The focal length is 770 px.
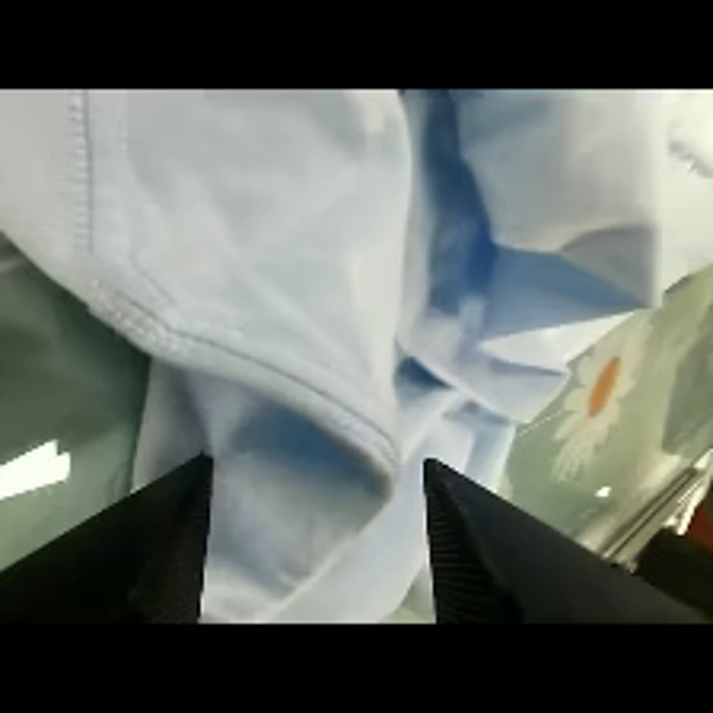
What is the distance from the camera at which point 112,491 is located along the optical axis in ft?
0.58

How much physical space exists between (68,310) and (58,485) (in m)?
0.04

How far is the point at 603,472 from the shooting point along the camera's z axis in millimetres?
513

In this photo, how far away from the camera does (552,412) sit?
0.39 m

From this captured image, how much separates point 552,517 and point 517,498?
0.08 metres

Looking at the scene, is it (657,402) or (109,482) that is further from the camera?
(657,402)

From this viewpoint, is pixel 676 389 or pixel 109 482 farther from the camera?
pixel 676 389

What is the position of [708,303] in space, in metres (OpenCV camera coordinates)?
(0.267, -0.046, 0.544)

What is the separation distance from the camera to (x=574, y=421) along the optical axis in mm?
423

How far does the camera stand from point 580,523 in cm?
52.1

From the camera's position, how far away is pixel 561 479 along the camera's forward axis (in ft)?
1.47

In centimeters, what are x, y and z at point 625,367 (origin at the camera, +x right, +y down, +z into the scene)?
(17.5, -0.1, 45.6)

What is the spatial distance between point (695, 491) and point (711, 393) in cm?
14.6

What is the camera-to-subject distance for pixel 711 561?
2.081 ft

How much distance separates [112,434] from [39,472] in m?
0.02

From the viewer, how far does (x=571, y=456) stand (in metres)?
0.45

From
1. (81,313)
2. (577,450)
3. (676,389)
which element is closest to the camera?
(81,313)

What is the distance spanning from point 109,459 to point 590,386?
1.028ft

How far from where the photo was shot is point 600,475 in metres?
0.51

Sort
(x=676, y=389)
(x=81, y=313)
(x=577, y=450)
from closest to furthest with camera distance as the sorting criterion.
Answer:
(x=81, y=313) → (x=577, y=450) → (x=676, y=389)

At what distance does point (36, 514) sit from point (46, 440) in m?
0.02

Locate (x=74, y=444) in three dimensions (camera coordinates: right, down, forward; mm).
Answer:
(-55, 16, 164)
